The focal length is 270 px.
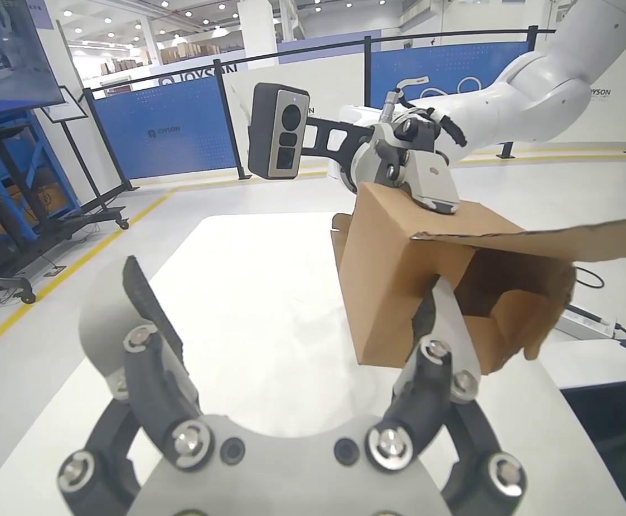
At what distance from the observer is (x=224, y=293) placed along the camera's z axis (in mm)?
454

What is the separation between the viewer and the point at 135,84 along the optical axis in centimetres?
273.6

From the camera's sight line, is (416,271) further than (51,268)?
No

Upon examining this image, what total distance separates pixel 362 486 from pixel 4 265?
2.502 meters

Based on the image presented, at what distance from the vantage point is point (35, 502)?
19.4cm

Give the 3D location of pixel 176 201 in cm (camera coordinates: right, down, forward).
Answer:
(-144.1, -59.4, 271.9)

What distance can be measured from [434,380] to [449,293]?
0.145 ft

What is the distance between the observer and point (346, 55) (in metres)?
2.464

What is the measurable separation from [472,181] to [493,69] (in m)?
1.065

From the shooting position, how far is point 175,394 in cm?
6.6

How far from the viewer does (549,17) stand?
389.8 cm

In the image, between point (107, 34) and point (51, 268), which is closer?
point (51, 268)

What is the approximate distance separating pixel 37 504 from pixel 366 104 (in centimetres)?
312.6

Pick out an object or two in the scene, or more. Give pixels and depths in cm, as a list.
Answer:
- carton [392, 265]: 11.7 cm

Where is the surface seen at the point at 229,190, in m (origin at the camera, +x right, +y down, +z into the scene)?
(-0.901, -0.725, 2.832)

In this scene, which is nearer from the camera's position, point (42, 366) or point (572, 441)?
point (572, 441)

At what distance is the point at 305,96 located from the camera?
0.201 meters

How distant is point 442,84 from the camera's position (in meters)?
2.544
